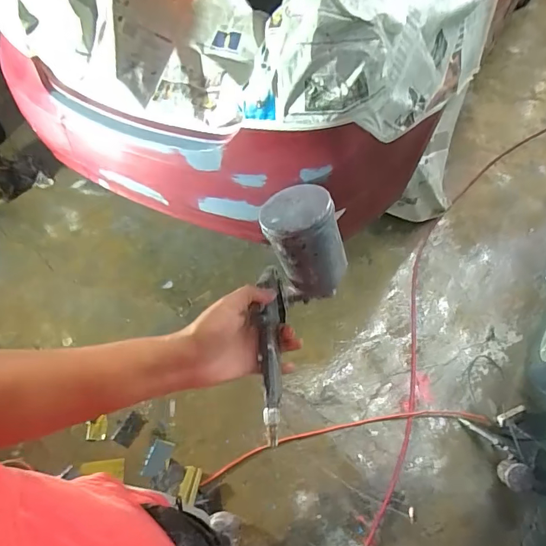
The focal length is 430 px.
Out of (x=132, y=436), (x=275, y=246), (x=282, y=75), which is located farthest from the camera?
(x=132, y=436)

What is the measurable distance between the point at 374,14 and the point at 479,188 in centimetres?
147.0

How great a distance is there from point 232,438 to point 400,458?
56.7 cm

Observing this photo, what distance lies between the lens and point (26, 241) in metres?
2.034

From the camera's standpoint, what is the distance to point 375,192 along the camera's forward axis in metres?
1.438

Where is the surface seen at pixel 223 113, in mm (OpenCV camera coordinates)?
(-144, -462, 1285)

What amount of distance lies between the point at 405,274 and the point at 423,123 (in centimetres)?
65.9

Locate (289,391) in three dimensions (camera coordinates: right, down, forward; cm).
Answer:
(6.1, 44.1, 155.5)

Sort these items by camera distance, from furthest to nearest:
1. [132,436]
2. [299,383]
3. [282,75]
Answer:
1. [299,383]
2. [132,436]
3. [282,75]

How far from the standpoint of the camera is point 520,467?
1.227m

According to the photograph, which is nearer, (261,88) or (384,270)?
(261,88)

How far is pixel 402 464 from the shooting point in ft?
4.471

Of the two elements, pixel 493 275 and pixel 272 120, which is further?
pixel 493 275

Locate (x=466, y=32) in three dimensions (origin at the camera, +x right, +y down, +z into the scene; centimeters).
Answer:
(62.8, -77.7, 142.0)

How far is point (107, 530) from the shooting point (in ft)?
1.138

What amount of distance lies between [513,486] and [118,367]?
1292 mm

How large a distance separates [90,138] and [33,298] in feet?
3.008

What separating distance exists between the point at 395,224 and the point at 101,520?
1821mm

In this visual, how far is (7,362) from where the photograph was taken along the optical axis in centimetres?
41.1

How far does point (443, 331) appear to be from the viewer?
168.6cm

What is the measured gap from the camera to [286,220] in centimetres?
44.5

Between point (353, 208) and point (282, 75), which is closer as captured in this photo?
point (282, 75)

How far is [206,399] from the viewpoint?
151.8cm
